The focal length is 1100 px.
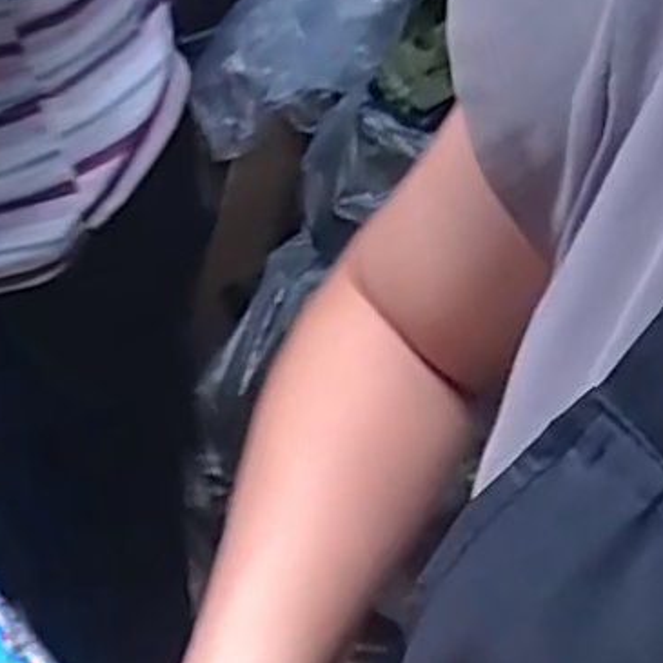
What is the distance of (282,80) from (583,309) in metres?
1.09

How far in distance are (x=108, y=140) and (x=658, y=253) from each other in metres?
0.54

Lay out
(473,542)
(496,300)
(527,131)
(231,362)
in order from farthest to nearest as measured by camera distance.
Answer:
(231,362) > (496,300) > (527,131) > (473,542)

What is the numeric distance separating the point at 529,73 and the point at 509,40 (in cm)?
1.0

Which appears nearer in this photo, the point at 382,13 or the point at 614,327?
the point at 614,327

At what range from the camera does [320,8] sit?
4.226ft

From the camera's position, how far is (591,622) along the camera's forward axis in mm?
226

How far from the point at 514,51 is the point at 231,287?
118.8cm

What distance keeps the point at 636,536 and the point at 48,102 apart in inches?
21.83

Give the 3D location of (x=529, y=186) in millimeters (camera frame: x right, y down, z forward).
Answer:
(54, -39, 305)

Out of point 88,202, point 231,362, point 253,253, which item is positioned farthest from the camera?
point 253,253

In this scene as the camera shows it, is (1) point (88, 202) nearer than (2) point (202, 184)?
Yes

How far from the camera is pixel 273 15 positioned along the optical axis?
1.28m

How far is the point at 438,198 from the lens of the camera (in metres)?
0.37

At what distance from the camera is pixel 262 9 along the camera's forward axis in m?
1.27

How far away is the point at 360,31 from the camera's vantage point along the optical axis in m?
1.32

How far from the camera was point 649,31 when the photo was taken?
0.831ft

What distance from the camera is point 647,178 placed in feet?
0.81

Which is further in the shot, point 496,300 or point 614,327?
point 496,300

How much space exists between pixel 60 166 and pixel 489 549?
21.02 inches

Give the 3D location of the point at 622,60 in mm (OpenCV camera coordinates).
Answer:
(66, -62, 260)

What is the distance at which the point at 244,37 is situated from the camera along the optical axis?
1.29 m

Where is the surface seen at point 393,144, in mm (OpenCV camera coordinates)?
(60, -183, 1098)
